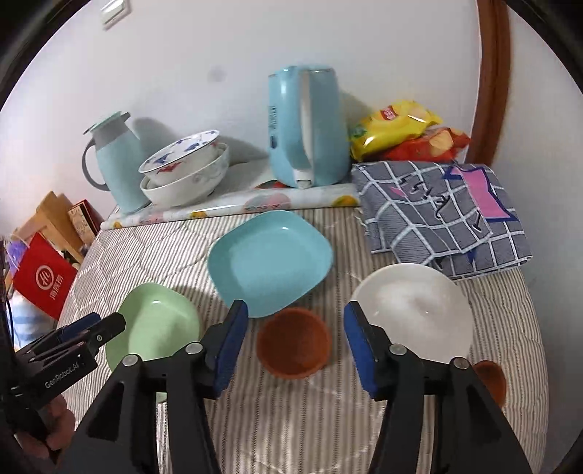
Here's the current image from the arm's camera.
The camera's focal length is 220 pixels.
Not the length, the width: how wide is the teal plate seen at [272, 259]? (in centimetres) The real-world width of the teal plate seen at [272, 259] is close to 14.2 cm.
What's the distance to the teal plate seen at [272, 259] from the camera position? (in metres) The distance between the lens and the teal plate seen at [272, 259] is 0.290 m.
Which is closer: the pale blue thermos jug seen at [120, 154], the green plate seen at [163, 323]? In this photo, of the pale blue thermos jug seen at [120, 154] and the green plate seen at [163, 323], the one closer to the camera is the green plate.
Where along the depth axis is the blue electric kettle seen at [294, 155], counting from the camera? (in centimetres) The blue electric kettle seen at [294, 155] lies at roughly 27.6 cm from the camera.
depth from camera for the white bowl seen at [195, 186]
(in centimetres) The white bowl seen at [195, 186] appears at a camera distance of 34.3 cm.
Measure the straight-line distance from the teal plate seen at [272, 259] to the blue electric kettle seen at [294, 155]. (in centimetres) Measured point to point, the teal plate seen at [272, 259] and the blue electric kettle seen at [294, 155] are 13.9 cm apart.
